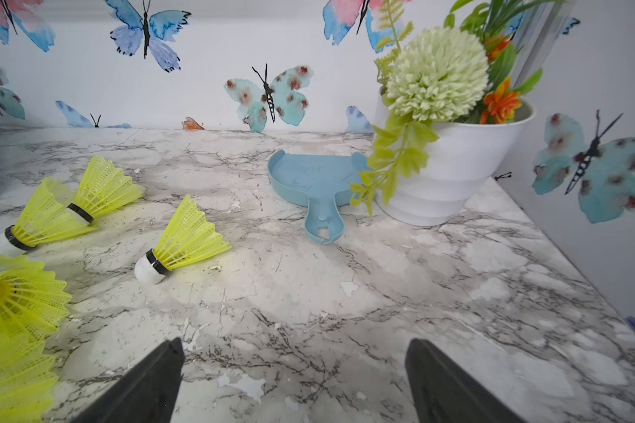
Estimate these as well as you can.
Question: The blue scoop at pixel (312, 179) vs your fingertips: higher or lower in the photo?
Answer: Higher

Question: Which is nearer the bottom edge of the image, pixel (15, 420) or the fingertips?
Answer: Pixel (15, 420)

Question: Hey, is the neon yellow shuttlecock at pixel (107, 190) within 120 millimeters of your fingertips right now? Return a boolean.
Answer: False

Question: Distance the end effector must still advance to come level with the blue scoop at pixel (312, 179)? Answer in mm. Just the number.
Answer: 261

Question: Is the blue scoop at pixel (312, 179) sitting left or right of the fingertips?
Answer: right

